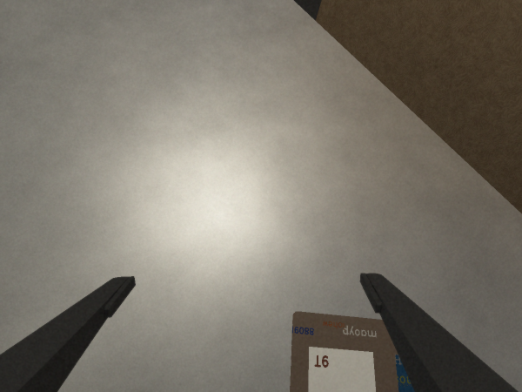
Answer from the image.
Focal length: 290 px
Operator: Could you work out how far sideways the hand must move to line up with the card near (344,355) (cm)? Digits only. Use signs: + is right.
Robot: 5.8
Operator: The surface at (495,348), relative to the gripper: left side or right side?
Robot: right
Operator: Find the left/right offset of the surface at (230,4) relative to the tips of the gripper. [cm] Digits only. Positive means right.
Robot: -4.1
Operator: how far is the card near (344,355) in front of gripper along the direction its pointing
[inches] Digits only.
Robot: 2.4
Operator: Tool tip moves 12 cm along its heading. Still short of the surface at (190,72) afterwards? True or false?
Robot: True.
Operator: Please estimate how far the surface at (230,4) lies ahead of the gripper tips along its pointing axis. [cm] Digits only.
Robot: 31.0
